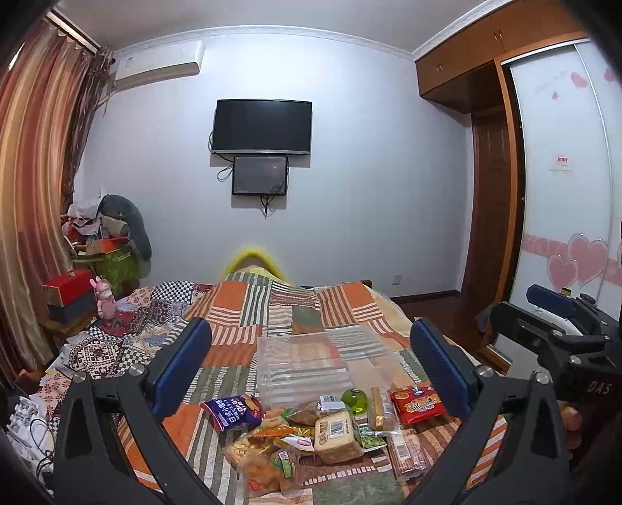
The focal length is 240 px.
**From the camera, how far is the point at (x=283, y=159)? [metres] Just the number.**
1.622

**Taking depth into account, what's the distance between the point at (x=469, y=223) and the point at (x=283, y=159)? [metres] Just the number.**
1.937

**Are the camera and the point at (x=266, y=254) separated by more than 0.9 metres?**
Yes.

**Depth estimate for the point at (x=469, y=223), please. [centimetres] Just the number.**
209.2

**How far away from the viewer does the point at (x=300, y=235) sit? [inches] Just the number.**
72.7

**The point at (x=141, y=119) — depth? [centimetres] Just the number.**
136.9

